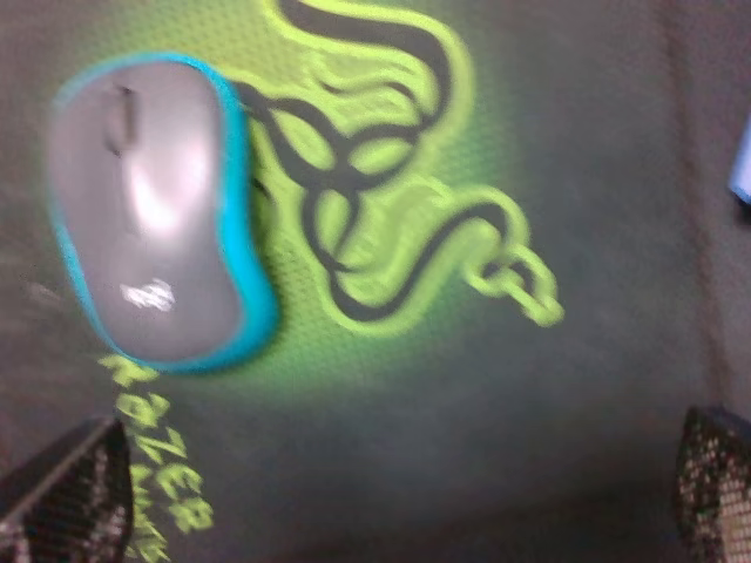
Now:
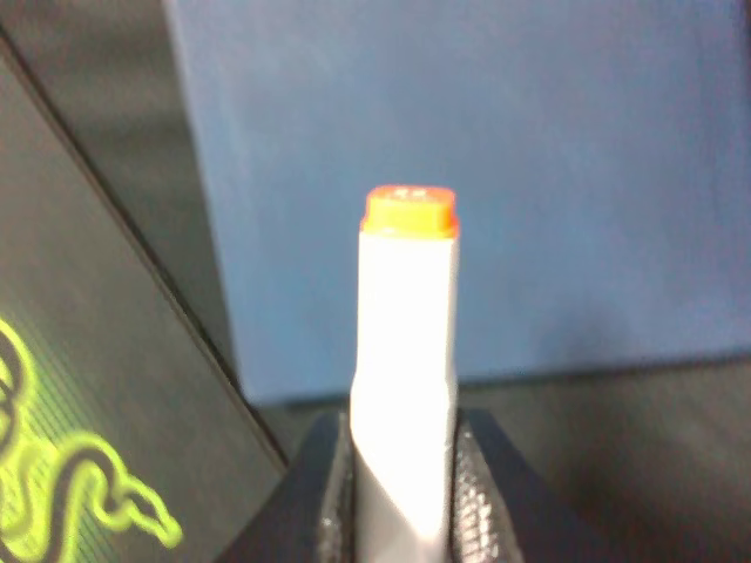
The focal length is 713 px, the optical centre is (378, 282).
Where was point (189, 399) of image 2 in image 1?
[633, 180]
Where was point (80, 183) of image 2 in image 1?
out of view
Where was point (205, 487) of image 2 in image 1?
[611, 280]
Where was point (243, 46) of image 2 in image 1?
out of view
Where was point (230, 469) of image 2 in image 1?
[648, 269]
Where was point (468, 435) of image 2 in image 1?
out of view
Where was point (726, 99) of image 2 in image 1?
out of view
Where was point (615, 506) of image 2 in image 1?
out of view
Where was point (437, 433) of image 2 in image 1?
out of view
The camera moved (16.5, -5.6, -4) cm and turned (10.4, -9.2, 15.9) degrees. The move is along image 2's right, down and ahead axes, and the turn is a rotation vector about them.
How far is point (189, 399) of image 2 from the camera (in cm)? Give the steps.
Same point in image 1: (633, 180)
Lens distortion: small
Corrected for the turn = (633, 180) rotated by (-10.4, 9.2, -15.9) degrees = (741, 221)
Disparity in x = 741 - 189 = 552 px
Pixels from centre = 741 - 378 = 363 px
Depth = (focal length * move right - pixels from centre * move ahead) / disparity = (713 * 16.5 - 363 * (-4)) / 552 = (11764.5 - (-1452)) / 552 = 13216.5 / 552 = 23.9 cm
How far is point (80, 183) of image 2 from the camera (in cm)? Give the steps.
Same point in image 1: out of view, so can't triangulate
Estimated depth ≈ 23.8 cm
